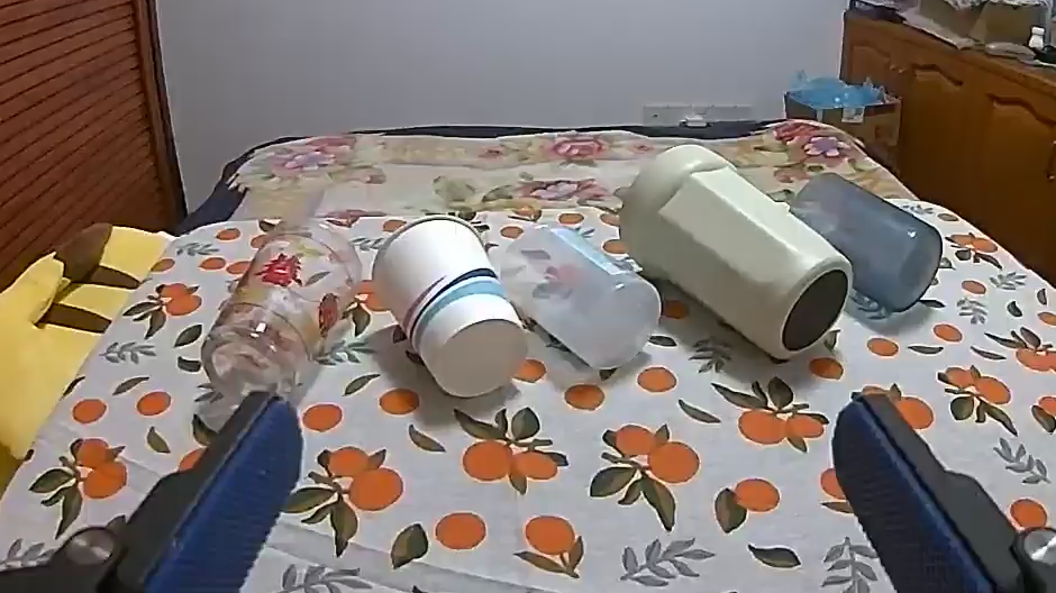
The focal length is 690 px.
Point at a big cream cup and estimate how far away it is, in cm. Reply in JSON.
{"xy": [734, 249], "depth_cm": 37.9}
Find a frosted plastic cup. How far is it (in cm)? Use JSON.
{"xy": [582, 294], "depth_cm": 36.2}
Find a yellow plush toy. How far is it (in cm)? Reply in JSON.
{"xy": [26, 350], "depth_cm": 44.7}
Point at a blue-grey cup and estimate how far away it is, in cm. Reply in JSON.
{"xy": [874, 244], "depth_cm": 41.9}
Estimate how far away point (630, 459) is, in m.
0.31
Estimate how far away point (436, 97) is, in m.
2.33
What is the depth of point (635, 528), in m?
0.27
